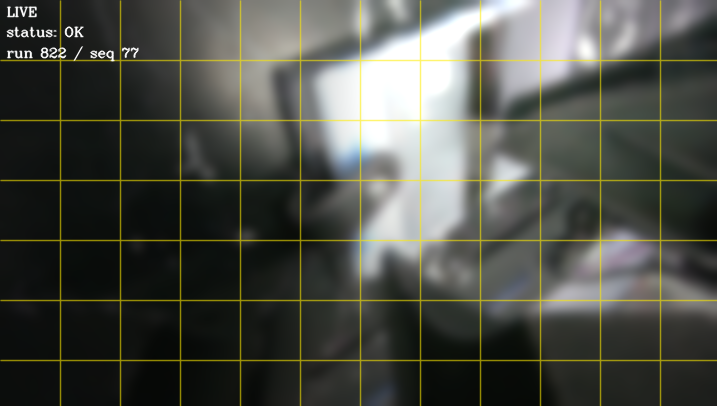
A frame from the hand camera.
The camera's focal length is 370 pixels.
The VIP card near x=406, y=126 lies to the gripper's right.
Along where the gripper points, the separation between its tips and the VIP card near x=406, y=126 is 2.8cm.
